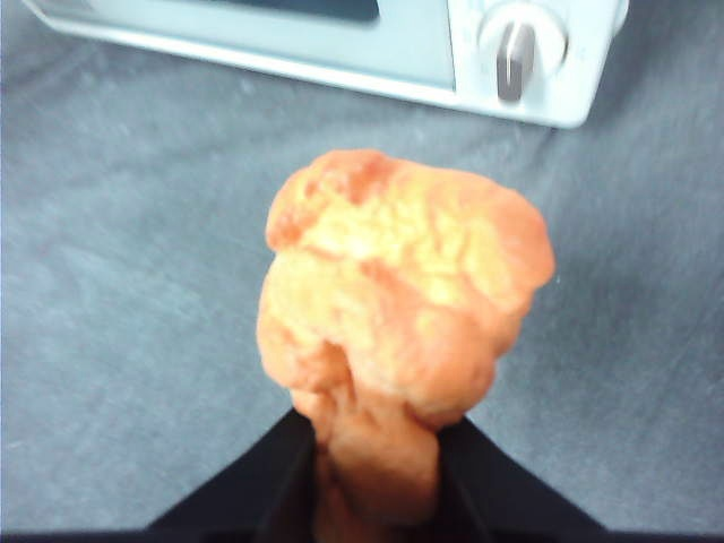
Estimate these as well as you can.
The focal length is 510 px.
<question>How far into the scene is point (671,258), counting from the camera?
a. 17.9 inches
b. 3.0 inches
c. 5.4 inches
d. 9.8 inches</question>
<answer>d</answer>
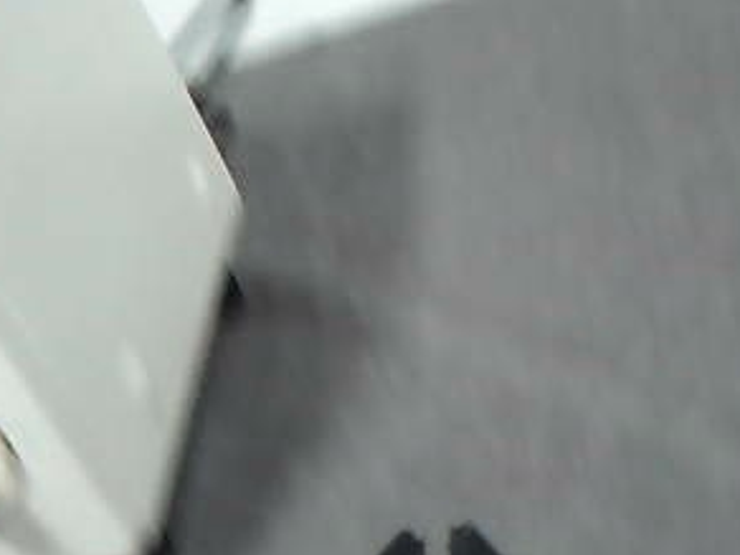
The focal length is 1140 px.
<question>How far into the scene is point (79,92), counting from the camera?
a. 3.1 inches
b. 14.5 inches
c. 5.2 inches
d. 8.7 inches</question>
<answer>b</answer>
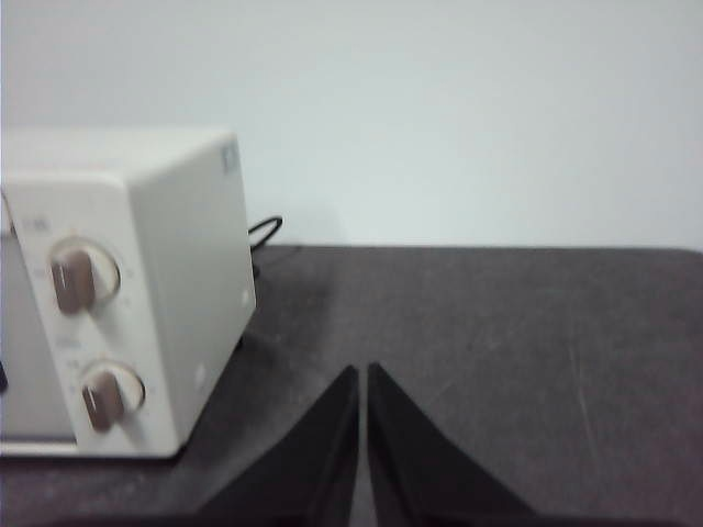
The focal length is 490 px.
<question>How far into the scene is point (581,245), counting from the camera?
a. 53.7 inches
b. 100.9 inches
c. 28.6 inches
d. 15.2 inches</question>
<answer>c</answer>
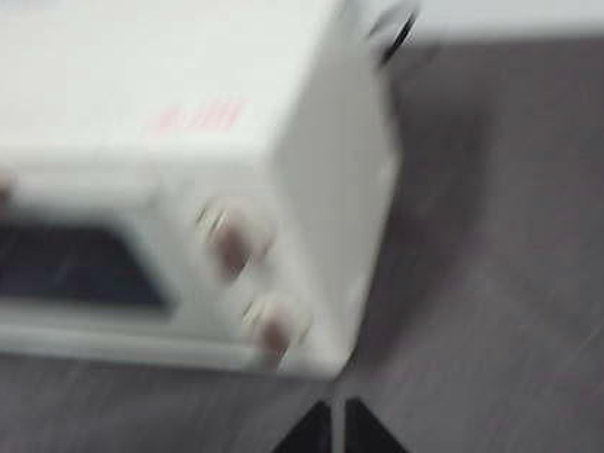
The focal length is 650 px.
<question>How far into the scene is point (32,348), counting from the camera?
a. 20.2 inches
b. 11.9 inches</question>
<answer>a</answer>
